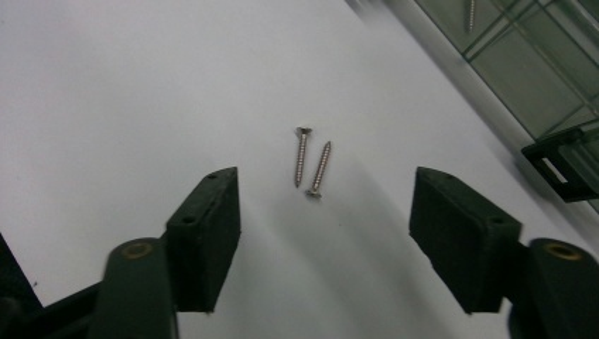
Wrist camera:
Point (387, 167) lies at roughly 5.1 inches from the camera.
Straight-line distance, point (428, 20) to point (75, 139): 6.5 inches.
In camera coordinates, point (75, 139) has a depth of 5.1 inches.
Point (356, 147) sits 5.2 inches from the camera.
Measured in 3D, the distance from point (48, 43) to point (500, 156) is 8.1 inches.
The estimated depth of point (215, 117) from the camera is 5.2 inches.
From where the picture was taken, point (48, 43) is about 5.4 inches away.
